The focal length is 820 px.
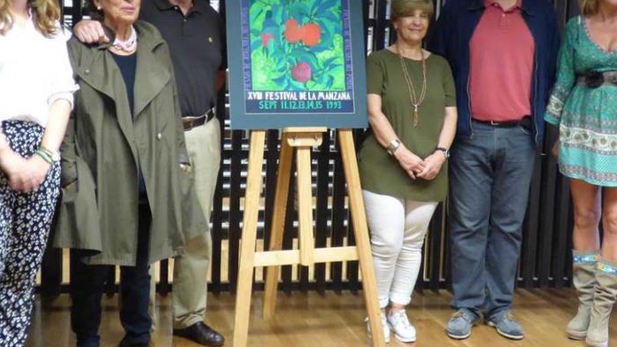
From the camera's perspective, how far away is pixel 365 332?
3606 millimetres

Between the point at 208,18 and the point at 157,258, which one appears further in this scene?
the point at 208,18

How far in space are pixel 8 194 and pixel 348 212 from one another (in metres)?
2.16

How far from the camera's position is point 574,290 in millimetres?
4352

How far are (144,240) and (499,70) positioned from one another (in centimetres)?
164

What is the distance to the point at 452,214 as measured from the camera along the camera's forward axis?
367cm

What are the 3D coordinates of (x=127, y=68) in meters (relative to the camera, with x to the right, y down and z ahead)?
(-0.62, -0.36, 2.81)

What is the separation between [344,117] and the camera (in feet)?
10.9

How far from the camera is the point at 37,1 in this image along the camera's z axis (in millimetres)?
2588

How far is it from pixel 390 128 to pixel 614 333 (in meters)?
1.38

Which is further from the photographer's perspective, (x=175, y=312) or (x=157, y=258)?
(x=175, y=312)

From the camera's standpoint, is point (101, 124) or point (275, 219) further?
point (275, 219)

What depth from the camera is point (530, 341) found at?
3.54 metres

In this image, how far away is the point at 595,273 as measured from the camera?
356 cm

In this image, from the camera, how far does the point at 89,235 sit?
266 cm

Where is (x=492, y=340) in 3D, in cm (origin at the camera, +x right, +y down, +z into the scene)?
(78, 71, 352)

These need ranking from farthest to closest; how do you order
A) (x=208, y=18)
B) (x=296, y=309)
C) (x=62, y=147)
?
(x=296, y=309) → (x=208, y=18) → (x=62, y=147)

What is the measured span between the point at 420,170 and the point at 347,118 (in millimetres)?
369

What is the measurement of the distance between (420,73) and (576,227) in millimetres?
966

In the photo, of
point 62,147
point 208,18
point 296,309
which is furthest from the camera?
point 296,309

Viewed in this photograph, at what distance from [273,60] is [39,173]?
43.0 inches

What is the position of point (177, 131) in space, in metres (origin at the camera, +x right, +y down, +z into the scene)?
(-0.46, -0.15, 2.92)

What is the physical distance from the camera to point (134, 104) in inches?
108
